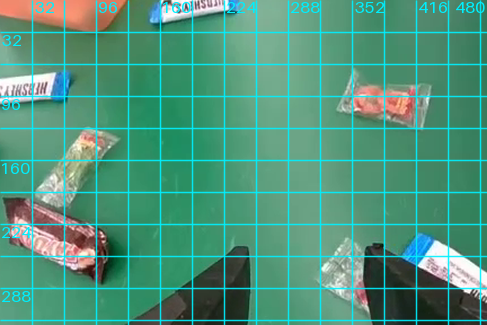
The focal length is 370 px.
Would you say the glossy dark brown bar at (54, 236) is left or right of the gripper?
left
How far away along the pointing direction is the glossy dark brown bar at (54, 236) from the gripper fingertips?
143 millimeters
